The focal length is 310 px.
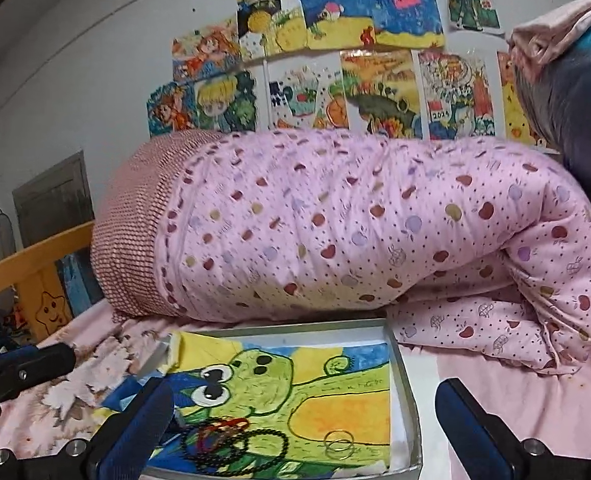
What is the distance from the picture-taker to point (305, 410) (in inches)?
12.67

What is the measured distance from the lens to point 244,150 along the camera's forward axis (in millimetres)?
579

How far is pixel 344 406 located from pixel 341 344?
0.120 metres

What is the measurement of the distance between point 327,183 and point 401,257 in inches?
6.21

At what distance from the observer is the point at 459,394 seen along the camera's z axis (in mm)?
84

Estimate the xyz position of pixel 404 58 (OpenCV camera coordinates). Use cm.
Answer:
(37.4, -66.5, 93.8)

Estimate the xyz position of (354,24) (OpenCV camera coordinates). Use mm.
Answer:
(202, -797, 933)

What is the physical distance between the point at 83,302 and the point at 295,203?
5.639ft

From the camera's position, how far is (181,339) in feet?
1.490

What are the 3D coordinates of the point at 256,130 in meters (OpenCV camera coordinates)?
(-0.143, -0.414, 1.123)

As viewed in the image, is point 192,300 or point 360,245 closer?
point 360,245

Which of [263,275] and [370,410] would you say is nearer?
[370,410]

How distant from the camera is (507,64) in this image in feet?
2.761

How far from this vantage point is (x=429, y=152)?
1.491 ft

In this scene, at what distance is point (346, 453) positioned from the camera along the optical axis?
0.249 m

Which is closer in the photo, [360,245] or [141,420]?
[141,420]

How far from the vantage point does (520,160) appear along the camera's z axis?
29.8 centimetres

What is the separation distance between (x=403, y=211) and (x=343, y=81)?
0.857 m

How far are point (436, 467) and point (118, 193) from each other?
739 mm

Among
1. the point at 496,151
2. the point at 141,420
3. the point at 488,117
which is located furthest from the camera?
the point at 488,117

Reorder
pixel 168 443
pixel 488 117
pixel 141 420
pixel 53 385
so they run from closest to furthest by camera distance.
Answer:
pixel 141 420 < pixel 168 443 < pixel 53 385 < pixel 488 117

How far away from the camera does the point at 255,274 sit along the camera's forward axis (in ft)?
1.385

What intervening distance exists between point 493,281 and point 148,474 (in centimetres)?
50.1
